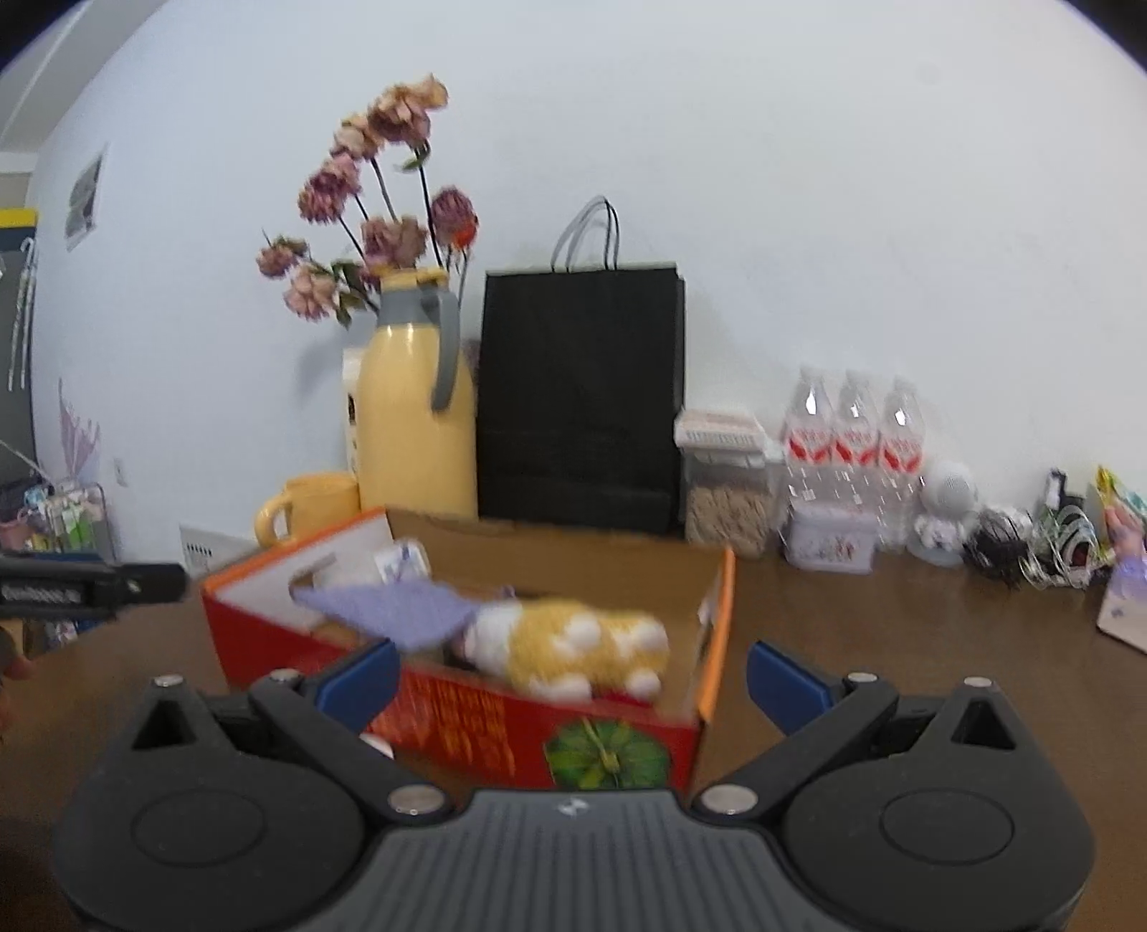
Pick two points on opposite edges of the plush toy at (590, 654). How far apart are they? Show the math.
Actual size ≈ 12.7 cm
Edges: (465, 633), (666, 668)
Size in pixels = √((666 − 465)² + (668 − 633)²) = 204 px
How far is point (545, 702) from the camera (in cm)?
22.0
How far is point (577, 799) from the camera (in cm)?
5.6
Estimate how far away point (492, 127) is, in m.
0.655
